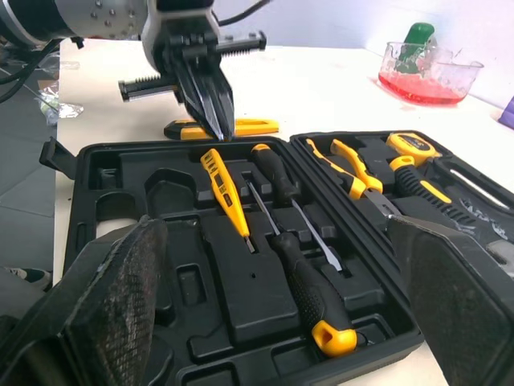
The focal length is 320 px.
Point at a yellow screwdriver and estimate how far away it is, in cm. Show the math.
Location: (223, 186)
Edge pixels: (221, 205), (239, 197)
Span in pixels = √((239 − 221)² + (205 − 197)²) = 20 px
True span ≈ 1.5 cm
Distance = focal length × true span / span in pixels = 320 × 1.5 / 20 = 24.0 cm
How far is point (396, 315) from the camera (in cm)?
18.3
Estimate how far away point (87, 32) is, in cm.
28.6
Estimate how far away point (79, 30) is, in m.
0.284
